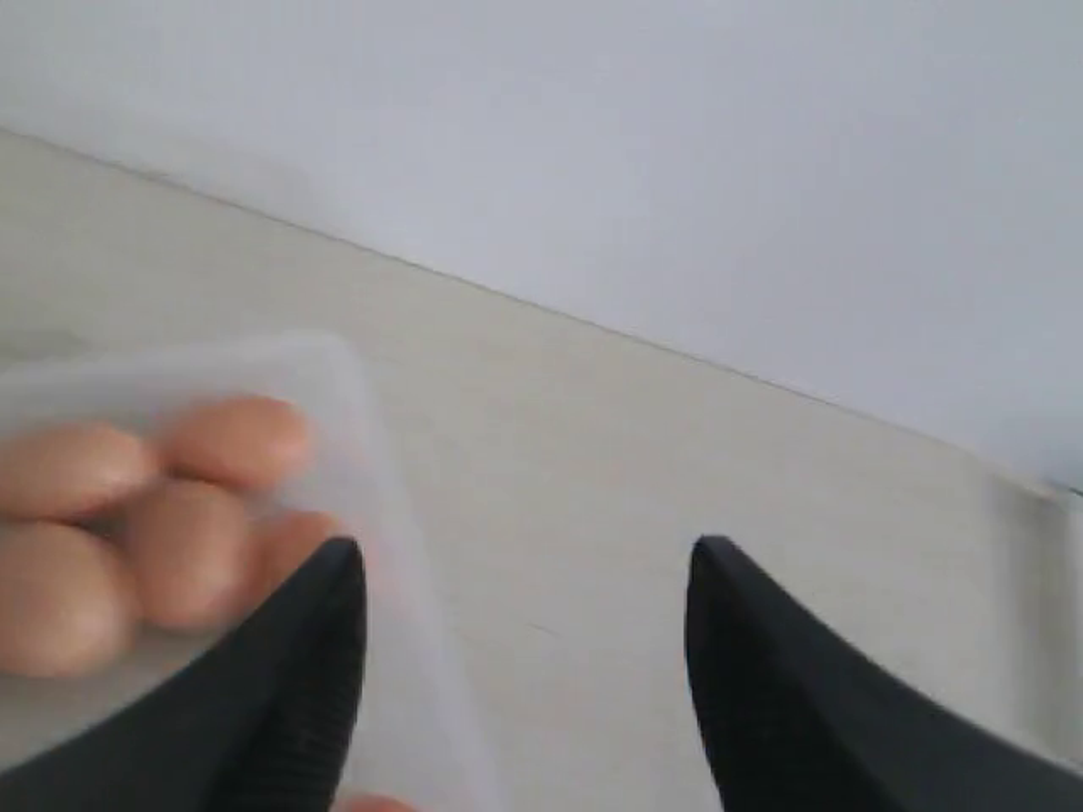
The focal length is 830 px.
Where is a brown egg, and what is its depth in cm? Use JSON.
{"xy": [73, 469], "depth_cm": 29.3}
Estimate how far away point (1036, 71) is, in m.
0.365
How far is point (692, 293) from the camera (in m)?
0.492
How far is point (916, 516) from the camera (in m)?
0.544
